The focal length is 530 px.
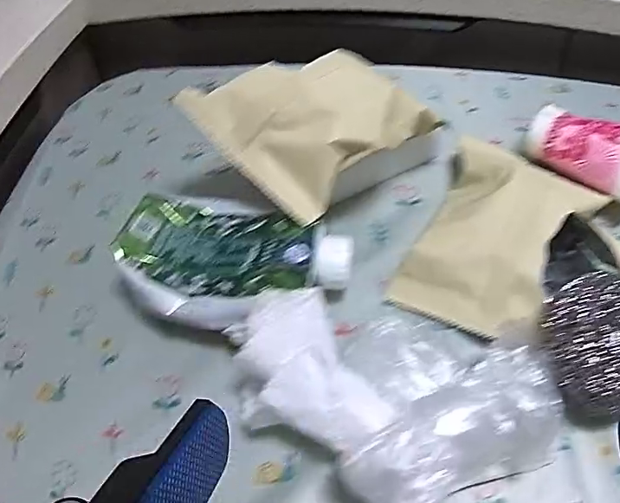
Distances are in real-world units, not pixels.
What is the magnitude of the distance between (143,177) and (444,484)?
0.294m

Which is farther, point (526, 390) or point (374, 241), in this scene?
point (374, 241)

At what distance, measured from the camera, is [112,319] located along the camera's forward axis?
0.300m

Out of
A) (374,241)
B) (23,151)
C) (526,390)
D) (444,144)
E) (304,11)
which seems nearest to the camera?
(526,390)

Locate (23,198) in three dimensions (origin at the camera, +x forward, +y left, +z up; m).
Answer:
(0.381, 0.231, 0.040)

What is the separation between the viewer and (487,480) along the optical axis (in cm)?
21.3

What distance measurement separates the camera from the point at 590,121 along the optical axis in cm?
31.3

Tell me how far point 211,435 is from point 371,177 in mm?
250

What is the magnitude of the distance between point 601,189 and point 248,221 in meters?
0.220

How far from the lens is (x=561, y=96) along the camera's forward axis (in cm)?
41.1

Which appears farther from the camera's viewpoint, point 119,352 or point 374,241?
point 374,241

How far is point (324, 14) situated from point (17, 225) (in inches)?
12.93

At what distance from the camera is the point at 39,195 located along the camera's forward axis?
0.381m

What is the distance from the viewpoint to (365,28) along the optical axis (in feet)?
1.564

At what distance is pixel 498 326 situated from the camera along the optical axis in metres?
0.257

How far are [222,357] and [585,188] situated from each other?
0.813 feet

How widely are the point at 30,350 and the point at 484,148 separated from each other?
316 mm

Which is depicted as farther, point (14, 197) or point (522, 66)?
point (522, 66)

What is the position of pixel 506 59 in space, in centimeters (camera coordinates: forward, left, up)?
(48.8, -19.3, 19.7)

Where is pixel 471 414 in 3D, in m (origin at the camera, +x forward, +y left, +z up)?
(0.193, -0.061, -0.064)

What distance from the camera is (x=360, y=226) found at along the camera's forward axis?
0.328 metres

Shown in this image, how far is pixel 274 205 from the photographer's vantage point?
34.9 centimetres

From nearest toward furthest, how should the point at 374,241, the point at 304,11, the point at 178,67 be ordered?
the point at 374,241, the point at 304,11, the point at 178,67
